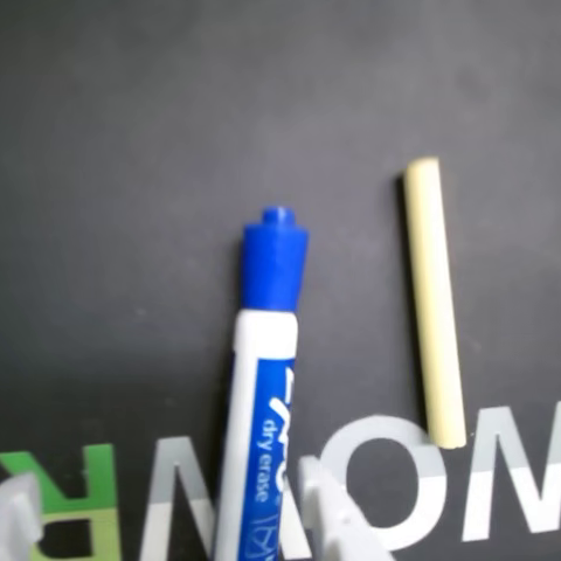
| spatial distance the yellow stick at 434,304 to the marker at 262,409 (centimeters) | 5 |
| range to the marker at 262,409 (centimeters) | 10 |
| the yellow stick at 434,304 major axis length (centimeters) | 8 |
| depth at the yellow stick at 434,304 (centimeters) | 11 |
